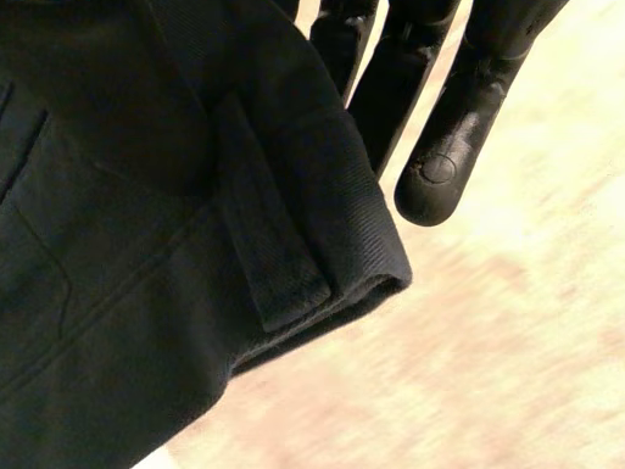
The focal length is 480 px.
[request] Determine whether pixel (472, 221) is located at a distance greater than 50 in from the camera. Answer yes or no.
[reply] no
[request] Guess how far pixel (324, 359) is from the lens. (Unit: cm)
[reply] The distance from the camera to pixel (324, 359) is 69.0 cm.
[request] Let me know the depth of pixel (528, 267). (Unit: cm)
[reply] In this image, the depth of pixel (528, 267) is roughly 64.2 cm.
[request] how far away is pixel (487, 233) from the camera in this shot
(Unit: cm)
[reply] In this image, the depth of pixel (487, 233) is roughly 65.7 cm.
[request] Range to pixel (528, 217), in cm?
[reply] Pixel (528, 217) is at a depth of 64.7 cm.
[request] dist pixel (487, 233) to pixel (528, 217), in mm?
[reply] The straight-line distance between pixel (487, 233) and pixel (528, 217) is 54 mm.
